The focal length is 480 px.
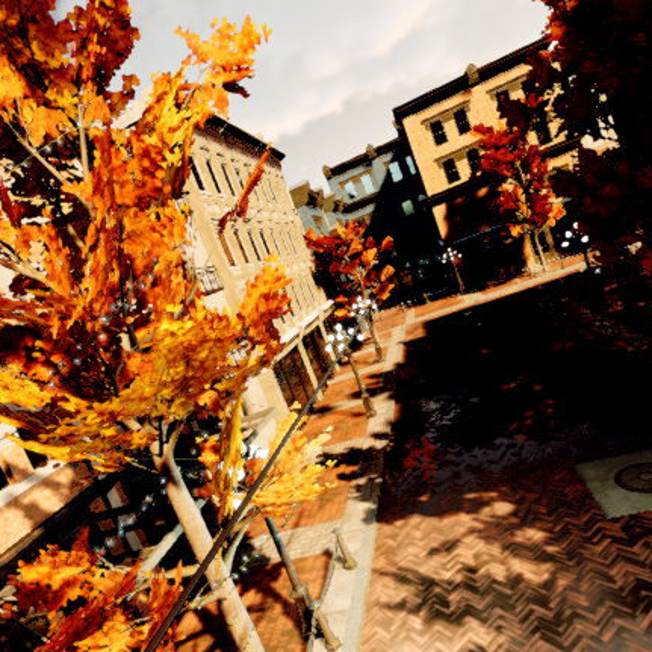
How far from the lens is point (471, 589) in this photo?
8.16 metres

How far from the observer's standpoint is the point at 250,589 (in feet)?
33.2

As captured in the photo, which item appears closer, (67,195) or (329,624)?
(67,195)

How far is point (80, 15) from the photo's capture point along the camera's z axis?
17.5ft

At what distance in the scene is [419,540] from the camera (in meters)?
9.96

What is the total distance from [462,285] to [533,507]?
97.4 feet

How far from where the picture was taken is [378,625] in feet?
26.4

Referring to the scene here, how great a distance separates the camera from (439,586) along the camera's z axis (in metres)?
8.48

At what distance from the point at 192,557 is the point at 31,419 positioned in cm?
835

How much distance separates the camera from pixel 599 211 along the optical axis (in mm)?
11587

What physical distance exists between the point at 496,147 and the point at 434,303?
12.1 metres

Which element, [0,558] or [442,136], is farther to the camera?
[442,136]

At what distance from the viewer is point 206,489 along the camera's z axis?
7405 millimetres

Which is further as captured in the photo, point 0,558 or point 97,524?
point 97,524

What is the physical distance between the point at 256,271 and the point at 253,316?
1513 centimetres

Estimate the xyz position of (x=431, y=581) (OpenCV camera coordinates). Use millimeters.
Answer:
(1904, 4646, 8663)

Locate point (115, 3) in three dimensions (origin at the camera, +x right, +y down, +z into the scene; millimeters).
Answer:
(-2313, -3512, 5359)

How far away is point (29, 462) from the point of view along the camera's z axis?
337 inches

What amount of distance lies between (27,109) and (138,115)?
43.7ft

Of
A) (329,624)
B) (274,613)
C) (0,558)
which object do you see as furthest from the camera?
(274,613)

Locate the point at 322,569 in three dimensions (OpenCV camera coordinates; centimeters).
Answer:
(-8, 513, 992)

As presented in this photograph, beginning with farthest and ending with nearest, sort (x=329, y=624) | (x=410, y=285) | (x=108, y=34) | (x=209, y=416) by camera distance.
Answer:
(x=410, y=285)
(x=209, y=416)
(x=329, y=624)
(x=108, y=34)

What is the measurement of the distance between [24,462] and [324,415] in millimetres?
13359
